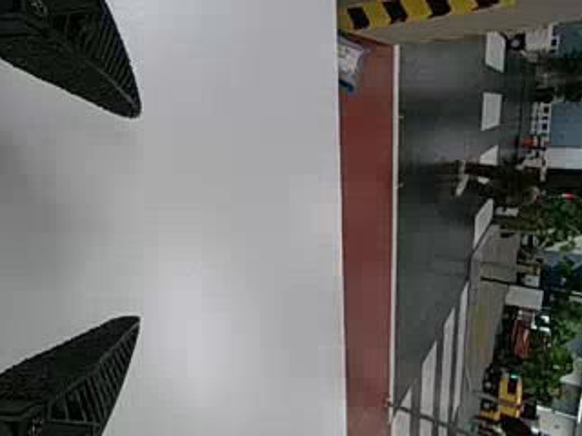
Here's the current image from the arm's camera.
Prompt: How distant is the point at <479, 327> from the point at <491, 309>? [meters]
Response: 1.53 meters

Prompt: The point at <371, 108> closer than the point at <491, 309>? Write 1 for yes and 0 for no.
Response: 1

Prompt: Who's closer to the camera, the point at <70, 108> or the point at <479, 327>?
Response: the point at <70, 108>

